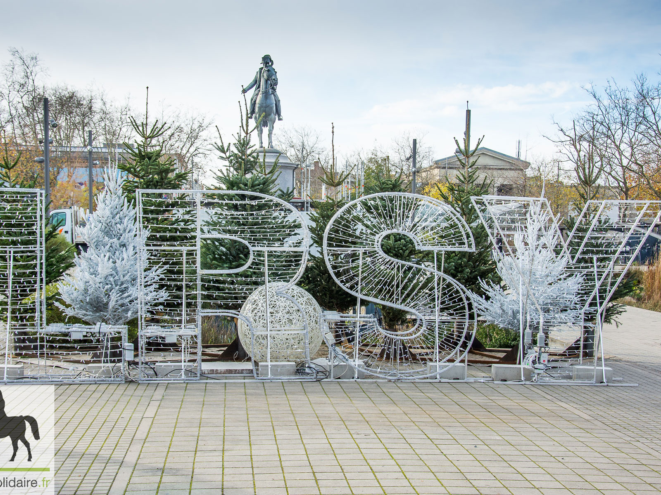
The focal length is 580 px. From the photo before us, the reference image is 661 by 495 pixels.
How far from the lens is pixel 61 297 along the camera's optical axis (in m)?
8.09

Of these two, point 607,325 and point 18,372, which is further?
point 607,325

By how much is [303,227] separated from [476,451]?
11.5 feet

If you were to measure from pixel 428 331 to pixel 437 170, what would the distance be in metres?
38.2

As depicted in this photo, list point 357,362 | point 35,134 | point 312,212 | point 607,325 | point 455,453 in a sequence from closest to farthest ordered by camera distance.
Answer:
point 455,453 → point 357,362 → point 312,212 → point 607,325 → point 35,134

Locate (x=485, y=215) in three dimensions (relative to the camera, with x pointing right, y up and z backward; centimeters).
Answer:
(256, 54, -963)

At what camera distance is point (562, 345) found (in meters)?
10.8

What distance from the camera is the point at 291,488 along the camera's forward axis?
13.9 feet

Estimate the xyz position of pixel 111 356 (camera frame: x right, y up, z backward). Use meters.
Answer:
(-2.91, -1.45, -7.63)

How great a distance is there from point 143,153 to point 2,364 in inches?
145

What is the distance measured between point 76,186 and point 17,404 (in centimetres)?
3255

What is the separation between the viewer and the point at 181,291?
8.30 meters

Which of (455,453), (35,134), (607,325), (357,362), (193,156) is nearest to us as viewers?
(455,453)

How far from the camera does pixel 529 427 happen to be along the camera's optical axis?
18.9ft

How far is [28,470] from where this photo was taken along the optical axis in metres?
4.36

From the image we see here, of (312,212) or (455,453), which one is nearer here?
(455,453)

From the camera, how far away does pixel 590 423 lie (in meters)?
5.97

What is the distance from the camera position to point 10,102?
96.0ft

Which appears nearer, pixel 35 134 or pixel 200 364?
pixel 200 364

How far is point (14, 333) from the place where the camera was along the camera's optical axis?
8.37 metres

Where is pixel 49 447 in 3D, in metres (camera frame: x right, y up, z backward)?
(-2.38, -1.70, -4.85)

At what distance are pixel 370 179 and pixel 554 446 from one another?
6.13 metres

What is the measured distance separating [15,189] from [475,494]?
598 cm
